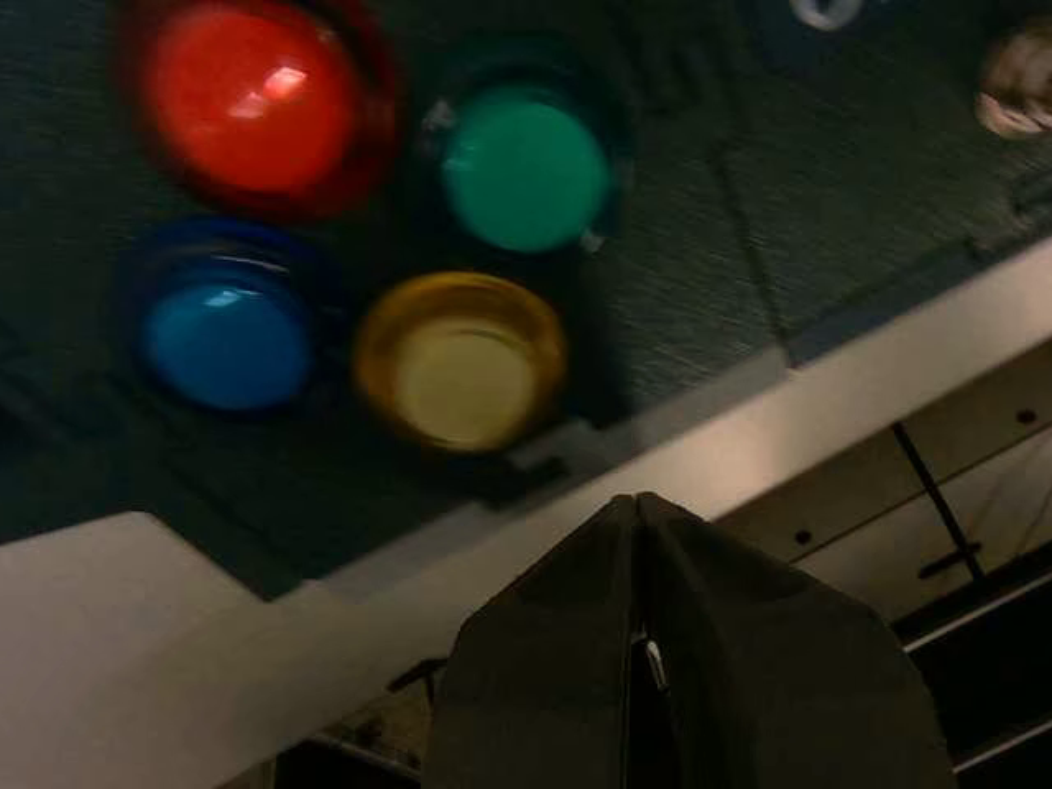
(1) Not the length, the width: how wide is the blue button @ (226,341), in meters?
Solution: Close to 0.023 m.
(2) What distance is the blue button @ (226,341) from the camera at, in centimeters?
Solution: The blue button @ (226,341) sits about 9.9 cm away.
